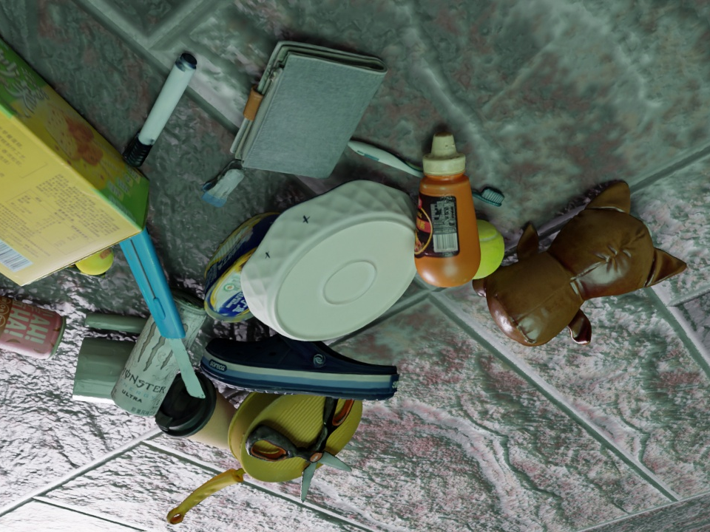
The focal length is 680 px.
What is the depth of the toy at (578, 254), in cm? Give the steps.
Opposite edges: (498, 327), (641, 220)
Physical span across the line of sight ~ 19.6 cm
Span in pixels = sqrt((641 - 498)**2 + (327 - 220)**2) = 179 px
Distance from the camera = focal length * physical span / span in pixels = 680 * 19.6 / 179 = 74.5 cm
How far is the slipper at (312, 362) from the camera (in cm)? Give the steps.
Opposite edges: (203, 356), (399, 377)
Physical span across the line of sight ~ 24.2 cm
Span in pixels = sqrt((399 - 203)**2 + (377 - 356)**2) = 197 px
Distance from the camera = focal length * physical span / span in pixels = 680 * 24.2 / 197 = 83.5 cm
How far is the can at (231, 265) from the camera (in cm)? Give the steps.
Opposite edges: (255, 215), (227, 322)
Physical span across the line of sight ~ 12.2 cm
Span in pixels = sqrt((255 - 227)**2 + (322 - 215)**2) = 111 px
Distance from the camera = focal length * physical span / span in pixels = 680 * 12.2 / 111 = 74.7 cm
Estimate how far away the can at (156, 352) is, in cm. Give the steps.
Opposite edges: (189, 294), (128, 412)
Physical span across the line of sight ~ 15.4 cm
Span in pixels = sqrt((189 - 128)**2 + (412 - 294)**2) = 133 px
Distance from the camera = focal length * physical span / span in pixels = 680 * 15.4 / 133 = 78.7 cm
